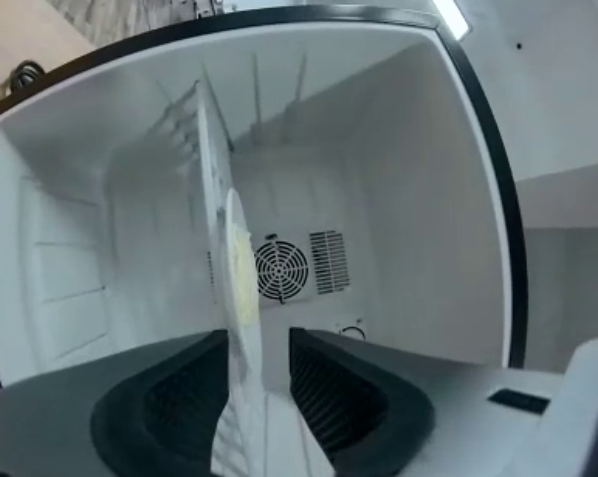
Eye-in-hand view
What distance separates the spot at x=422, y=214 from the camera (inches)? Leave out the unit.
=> 8.7
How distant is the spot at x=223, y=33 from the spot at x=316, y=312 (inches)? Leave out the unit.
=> 12.9
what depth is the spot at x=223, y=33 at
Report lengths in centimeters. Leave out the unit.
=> 11.9
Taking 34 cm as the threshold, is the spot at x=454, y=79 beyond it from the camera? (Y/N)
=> N
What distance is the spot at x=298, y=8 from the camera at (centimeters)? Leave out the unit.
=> 12.6
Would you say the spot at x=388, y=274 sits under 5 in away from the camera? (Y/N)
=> N
